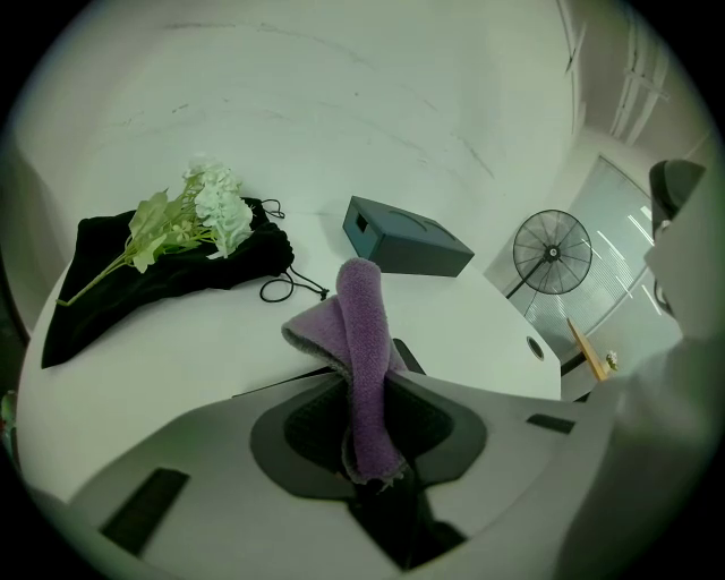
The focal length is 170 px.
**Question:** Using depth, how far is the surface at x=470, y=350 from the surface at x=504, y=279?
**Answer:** 2125 mm

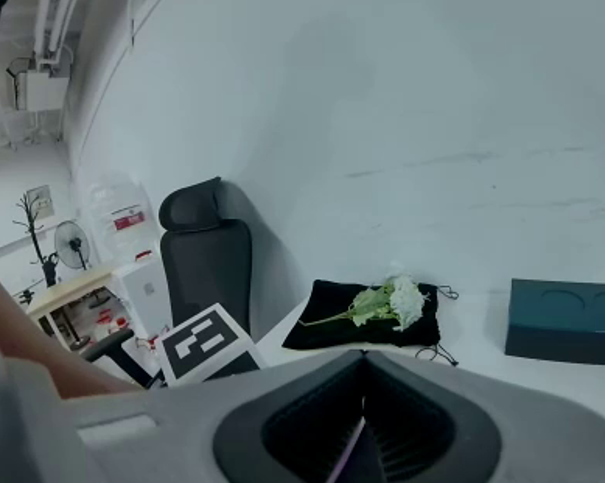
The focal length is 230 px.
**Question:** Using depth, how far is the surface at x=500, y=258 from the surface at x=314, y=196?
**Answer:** 473 mm

